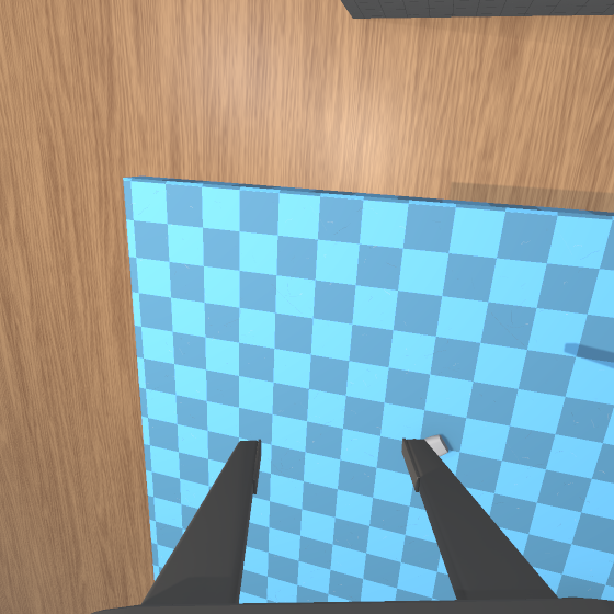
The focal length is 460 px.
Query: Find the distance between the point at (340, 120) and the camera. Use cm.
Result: Roughly 118.6 cm.
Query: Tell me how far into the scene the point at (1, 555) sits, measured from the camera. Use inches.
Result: Approximately 86.3 in.
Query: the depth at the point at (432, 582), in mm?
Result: Close to 405 mm.
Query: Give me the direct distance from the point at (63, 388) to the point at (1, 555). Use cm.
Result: I get 110.7 cm.
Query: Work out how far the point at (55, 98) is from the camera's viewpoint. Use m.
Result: The camera is 1.385 m from the point at (55, 98).
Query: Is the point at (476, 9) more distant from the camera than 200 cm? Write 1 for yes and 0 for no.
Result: 0
